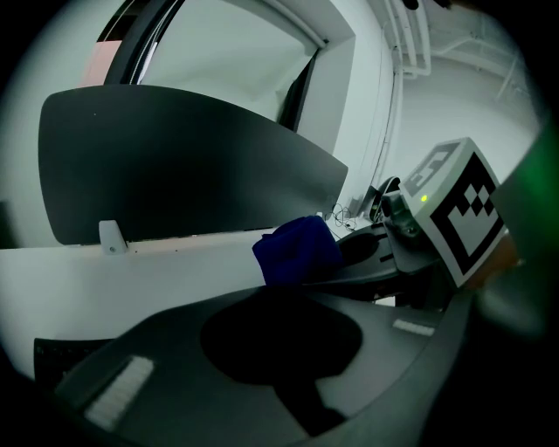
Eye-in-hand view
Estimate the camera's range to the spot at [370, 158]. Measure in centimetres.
89.9 cm
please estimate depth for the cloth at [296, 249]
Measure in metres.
0.120 m
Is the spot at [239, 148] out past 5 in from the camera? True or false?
true
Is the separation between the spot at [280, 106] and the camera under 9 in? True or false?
false
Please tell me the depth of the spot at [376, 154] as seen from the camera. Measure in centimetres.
98.3 cm
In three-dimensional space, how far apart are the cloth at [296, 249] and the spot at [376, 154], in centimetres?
141.2 cm
